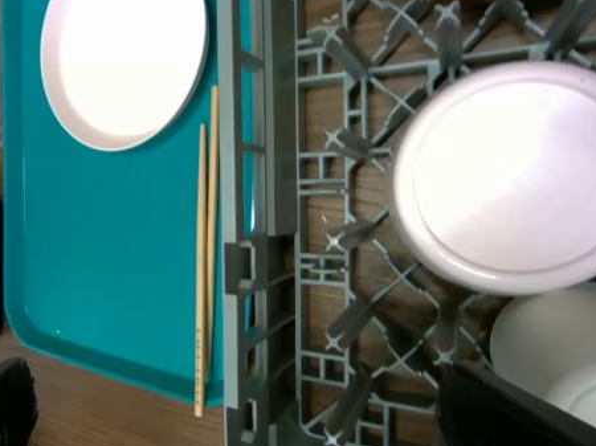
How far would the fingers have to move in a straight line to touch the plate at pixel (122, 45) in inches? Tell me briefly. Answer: The plate at pixel (122, 45) is 14.4 in away.
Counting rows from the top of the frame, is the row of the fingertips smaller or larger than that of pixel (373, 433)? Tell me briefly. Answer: The row number is smaller for the fingertips.
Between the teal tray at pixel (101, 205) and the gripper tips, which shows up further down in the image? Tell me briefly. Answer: In the image, the gripper tips appear further down.
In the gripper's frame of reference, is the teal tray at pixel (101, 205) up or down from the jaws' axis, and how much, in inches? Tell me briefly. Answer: You'd move 3.3 in down.
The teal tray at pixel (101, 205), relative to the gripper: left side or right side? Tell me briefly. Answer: Left, as far as I can tell.
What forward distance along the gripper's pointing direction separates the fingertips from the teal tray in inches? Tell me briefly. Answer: That'd be 12.3 in.
